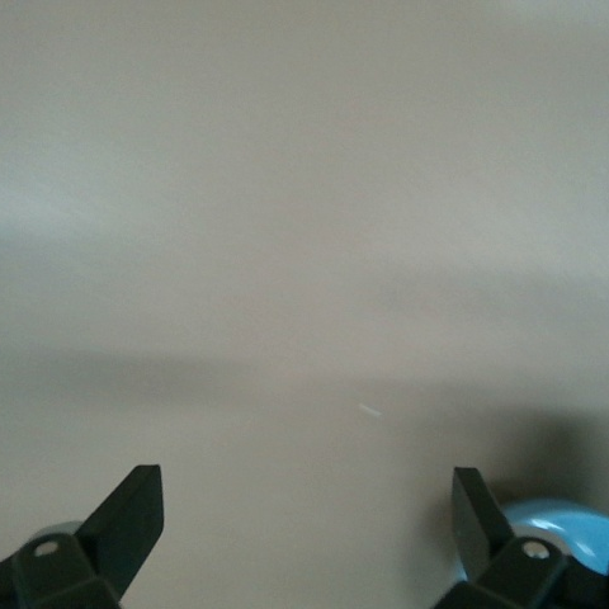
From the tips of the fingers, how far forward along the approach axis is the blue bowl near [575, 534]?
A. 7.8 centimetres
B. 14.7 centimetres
B
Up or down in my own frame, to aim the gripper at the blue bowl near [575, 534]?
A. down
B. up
A
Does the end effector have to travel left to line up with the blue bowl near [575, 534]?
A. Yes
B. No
B
